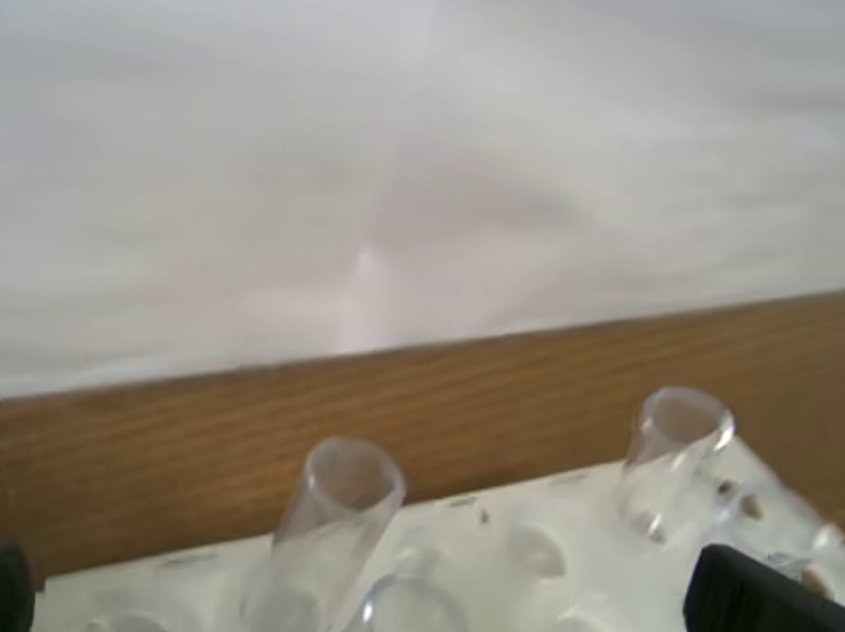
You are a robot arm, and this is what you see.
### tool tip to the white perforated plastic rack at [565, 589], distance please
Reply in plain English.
The separation between the fingertips and the white perforated plastic rack at [565, 589] measures 2.5in.

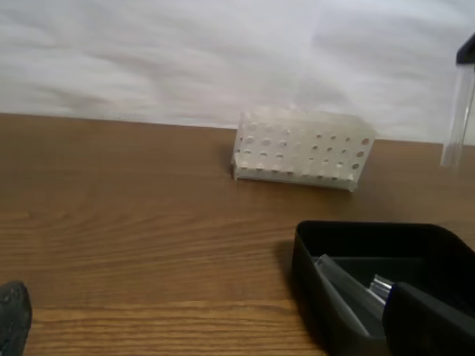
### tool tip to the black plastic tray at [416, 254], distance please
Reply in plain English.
The separation between the fingertips and the black plastic tray at [416, 254] measures 15.1in.

